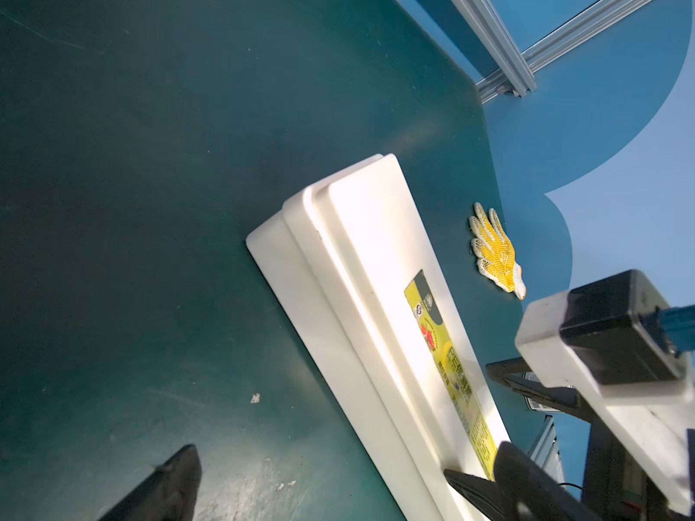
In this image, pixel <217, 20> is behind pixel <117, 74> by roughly 2 inches.
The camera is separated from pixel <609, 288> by 5 inches.
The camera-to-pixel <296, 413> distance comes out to 8 inches.
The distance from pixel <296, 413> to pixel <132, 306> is 5 inches.
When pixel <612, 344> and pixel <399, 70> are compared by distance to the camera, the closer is pixel <612, 344>.
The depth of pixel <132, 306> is 6 inches.
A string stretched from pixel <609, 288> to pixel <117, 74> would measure 11 inches.
